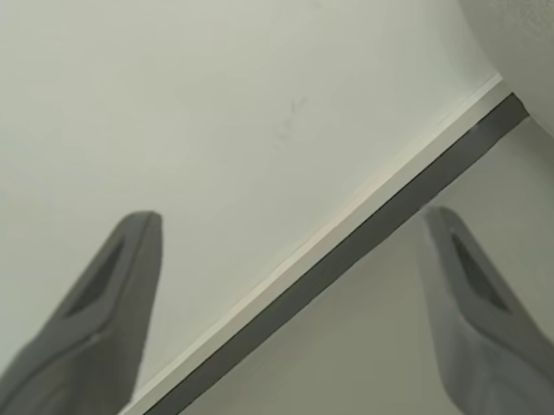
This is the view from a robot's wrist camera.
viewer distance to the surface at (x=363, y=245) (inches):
29.0
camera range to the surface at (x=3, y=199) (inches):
24.9
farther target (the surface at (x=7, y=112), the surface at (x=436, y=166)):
surface at (x=436, y=166)
